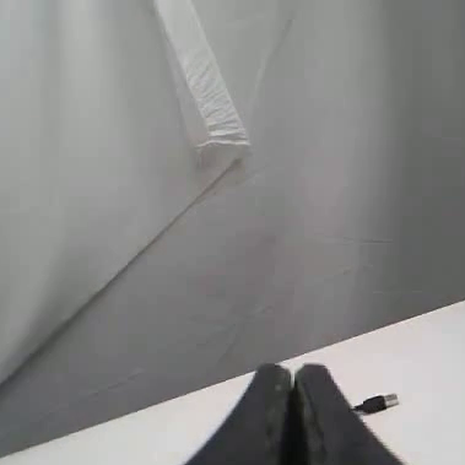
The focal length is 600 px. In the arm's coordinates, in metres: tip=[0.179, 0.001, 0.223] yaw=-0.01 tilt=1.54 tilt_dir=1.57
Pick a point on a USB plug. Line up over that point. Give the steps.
USB plug: at (379, 403)
Where the gripper would land: below the image
Offset right in the image ≈ 0.003 m
Offset up in the image ≈ 0.346 m
Image right, in the arm's axes = (cos(yaw), sin(yaw)) = (cos(-0.01), sin(-0.01)) = (1.000, -0.010)
Image up, in the arm's axes = (-sin(yaw), cos(yaw)) = (0.010, 1.000)
Move = offset right · image right + offset up · image up = 0.003 · (1.000, -0.010) + 0.346 · (0.010, 1.000) = (0.006, 0.346) m
Goal = tip + move = (0.179, 0.001) + (0.006, 0.346) = (0.185, 0.347) m
Distance to move = √(0.006² + 0.346²) = 0.346 m
Lined up already (within 0.02 m)? 0.346 ≥ 0.02, so no
